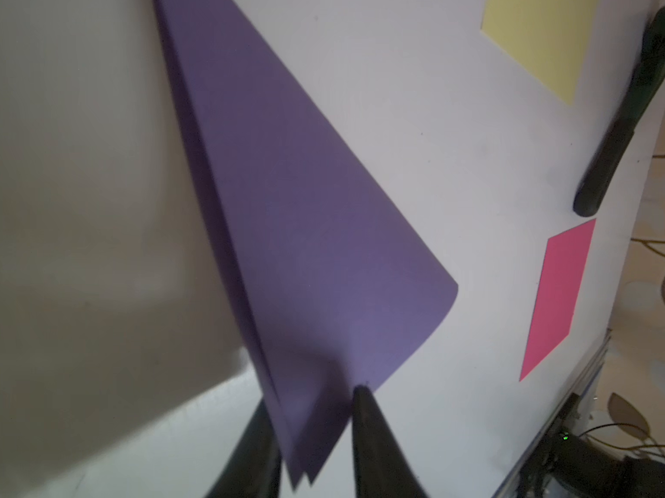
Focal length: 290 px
To touch the yellow sheet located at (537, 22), the robot must shift its gripper 12.9 centimeters to the right, 11.8 centimeters up and 14.3 centimeters forward.
The distance between the lens and the pink paper located at (566, 252) is 29.9 centimeters.
The side offset from the fingertips to the pink paper located at (566, 252) works out to 25.7 centimeters to the right.
